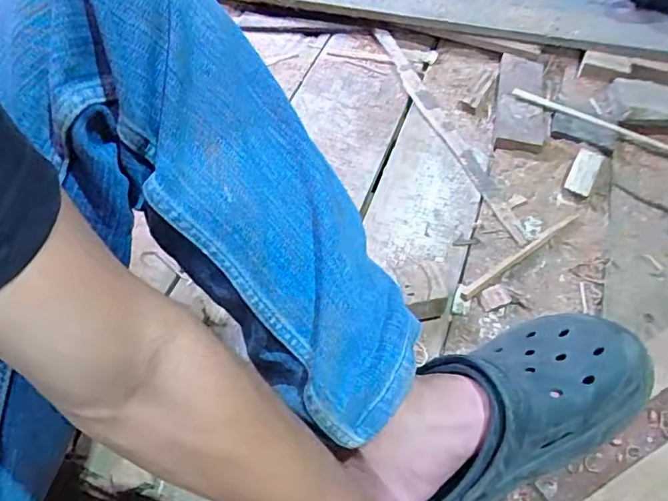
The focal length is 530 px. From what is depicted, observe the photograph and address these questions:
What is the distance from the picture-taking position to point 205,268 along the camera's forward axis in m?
0.341

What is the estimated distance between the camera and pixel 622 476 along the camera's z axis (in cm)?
50.7

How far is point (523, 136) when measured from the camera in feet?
2.698

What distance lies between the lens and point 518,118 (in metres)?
0.842

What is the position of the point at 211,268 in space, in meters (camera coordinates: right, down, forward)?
(-0.079, 0.012, 0.338)

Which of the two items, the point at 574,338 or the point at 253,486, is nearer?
the point at 253,486

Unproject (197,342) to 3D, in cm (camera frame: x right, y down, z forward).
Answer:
(-6.9, 4.7, 26.6)

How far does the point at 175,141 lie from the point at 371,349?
0.189 m

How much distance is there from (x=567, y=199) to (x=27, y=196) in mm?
734

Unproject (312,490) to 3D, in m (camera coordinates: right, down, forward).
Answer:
(-0.012, 0.137, 0.299)

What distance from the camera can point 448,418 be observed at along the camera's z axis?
376mm

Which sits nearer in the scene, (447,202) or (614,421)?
(614,421)

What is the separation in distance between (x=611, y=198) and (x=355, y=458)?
60.4 cm

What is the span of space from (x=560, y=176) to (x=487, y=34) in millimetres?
308

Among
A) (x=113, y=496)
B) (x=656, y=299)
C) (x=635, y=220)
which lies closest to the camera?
(x=113, y=496)

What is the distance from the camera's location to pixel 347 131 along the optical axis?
85.4 centimetres

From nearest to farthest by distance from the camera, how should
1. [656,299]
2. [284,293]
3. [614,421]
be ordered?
[284,293] → [614,421] → [656,299]

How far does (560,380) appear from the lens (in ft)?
1.312

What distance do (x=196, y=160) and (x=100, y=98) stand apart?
0.061 meters

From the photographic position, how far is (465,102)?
2.862 ft

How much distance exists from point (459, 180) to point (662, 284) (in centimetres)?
30.5

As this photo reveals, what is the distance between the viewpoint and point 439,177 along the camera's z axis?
78.9 cm

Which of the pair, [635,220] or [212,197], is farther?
[635,220]
